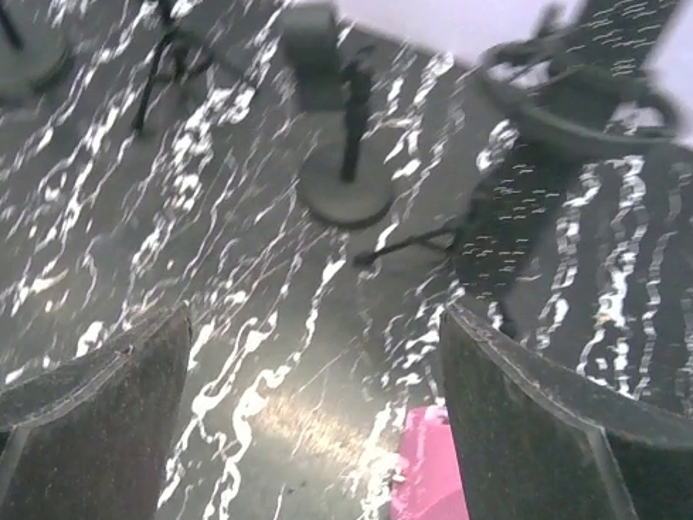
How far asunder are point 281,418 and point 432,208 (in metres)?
0.28

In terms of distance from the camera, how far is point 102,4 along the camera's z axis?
0.72 meters

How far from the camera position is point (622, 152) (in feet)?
0.78

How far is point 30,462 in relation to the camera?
66 millimetres

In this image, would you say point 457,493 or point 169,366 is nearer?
point 169,366

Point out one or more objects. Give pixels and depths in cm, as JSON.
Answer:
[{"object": "microphone", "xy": [622, 20], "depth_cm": 23.4}]

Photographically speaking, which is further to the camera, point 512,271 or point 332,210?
point 332,210

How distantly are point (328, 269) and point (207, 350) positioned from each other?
0.15 m

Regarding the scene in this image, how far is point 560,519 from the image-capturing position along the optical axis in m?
0.08

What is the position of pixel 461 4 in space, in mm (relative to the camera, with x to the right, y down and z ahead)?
(138, -308, 667)

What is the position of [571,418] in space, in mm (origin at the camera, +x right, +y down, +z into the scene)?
(30, 21, 77)

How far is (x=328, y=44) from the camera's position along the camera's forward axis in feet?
1.37

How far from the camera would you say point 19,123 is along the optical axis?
63.2 cm

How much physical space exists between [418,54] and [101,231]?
455 mm

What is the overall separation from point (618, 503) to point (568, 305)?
573 mm

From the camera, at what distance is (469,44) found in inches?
27.91

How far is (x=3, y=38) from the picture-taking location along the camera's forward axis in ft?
2.22

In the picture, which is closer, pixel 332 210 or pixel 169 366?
pixel 169 366
